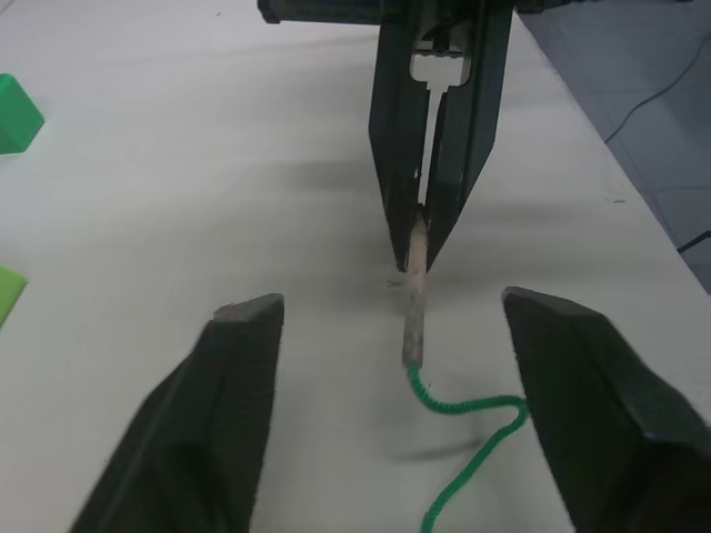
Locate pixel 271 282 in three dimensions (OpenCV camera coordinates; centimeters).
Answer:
(-3.1, 0.6, 15.8)

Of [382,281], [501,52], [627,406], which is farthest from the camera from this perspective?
[382,281]

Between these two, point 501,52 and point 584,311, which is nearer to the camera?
point 584,311

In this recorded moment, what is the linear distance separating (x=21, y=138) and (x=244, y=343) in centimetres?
24.9

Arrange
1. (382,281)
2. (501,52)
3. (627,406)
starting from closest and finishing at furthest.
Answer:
(627,406), (501,52), (382,281)

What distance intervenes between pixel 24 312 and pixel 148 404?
0.14 meters

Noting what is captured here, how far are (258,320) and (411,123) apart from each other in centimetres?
6.4

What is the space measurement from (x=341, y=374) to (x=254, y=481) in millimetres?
57

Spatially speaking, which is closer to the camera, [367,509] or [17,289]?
[367,509]

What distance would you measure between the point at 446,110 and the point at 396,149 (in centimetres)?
1.5

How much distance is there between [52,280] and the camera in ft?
0.57

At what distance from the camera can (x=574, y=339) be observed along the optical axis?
2.73 inches

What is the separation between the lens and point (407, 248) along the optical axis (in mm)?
114

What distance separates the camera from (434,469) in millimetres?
114

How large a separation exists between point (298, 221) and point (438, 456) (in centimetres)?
10.3

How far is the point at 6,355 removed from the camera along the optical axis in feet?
0.50

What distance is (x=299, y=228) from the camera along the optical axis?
0.17 metres

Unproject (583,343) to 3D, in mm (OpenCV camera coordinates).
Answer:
(36, 12, 68)

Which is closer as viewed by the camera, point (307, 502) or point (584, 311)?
point (584, 311)

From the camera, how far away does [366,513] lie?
108 millimetres

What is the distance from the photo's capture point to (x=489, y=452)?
0.11 m

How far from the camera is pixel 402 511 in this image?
0.355ft

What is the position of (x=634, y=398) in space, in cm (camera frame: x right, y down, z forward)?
(3.9, 1.8, 6.0)
